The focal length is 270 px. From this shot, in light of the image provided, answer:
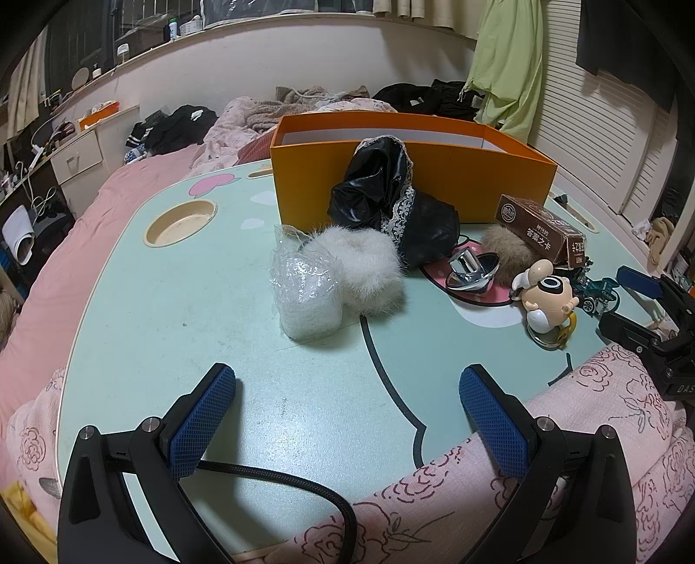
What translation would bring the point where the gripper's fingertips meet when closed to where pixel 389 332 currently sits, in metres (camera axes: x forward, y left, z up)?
(0.004, -0.022, 0.014)

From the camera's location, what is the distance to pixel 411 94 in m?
1.034

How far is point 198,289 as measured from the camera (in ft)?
0.508

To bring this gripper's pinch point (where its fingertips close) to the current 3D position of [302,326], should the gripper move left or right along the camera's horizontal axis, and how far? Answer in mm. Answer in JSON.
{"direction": "left", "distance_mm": 21}

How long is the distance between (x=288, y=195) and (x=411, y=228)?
8.1 cm

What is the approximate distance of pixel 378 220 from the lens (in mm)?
150

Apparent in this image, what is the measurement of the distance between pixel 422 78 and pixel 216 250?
1.463 m

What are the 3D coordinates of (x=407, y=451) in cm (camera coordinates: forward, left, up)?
(9.4, -2.5, -6.5)

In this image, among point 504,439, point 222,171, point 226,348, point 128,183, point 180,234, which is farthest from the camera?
point 128,183

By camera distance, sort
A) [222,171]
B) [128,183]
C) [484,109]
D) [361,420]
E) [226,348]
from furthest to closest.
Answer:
[484,109] → [128,183] → [222,171] → [226,348] → [361,420]

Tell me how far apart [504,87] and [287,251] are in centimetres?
113.3

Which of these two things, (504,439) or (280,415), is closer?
(504,439)

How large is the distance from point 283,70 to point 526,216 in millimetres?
1347

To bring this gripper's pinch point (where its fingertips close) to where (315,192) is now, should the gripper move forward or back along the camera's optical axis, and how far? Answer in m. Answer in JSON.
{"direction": "forward", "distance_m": 0.035}

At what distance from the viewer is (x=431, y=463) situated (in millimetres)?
82

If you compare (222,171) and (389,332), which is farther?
(222,171)

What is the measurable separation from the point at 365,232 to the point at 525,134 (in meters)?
1.092

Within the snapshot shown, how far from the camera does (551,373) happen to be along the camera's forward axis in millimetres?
112

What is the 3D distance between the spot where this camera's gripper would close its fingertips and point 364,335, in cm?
1.6

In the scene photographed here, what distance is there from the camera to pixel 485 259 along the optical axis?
0.142 m

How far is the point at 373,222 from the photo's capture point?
0.150m

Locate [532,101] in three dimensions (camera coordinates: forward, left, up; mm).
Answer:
(643, -719, 737)

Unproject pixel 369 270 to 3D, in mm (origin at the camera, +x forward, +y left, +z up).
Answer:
(127, -11, 11)

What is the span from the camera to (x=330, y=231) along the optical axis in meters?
0.150

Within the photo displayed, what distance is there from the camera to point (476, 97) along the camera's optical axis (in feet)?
2.826

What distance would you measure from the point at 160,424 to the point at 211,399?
0.084 feet

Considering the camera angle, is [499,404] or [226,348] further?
[226,348]
